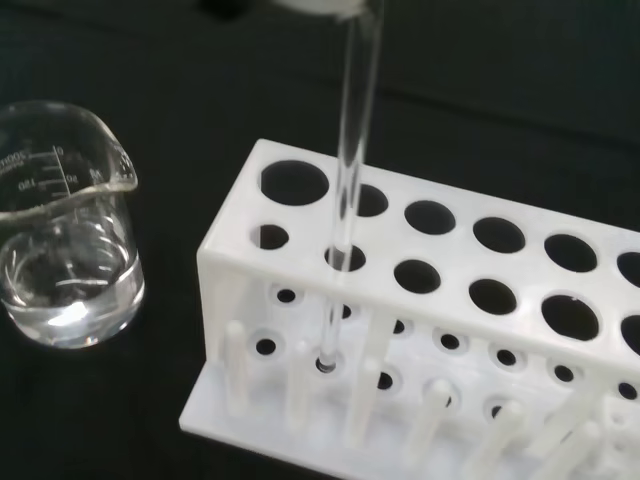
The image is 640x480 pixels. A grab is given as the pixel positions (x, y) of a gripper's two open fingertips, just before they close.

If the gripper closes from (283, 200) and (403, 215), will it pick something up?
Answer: Yes

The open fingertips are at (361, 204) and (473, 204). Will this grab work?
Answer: No

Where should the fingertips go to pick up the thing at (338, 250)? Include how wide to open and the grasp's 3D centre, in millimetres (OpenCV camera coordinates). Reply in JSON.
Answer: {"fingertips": [[300, 203], [384, 208]], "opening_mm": 31, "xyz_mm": [7, -13, 224]}

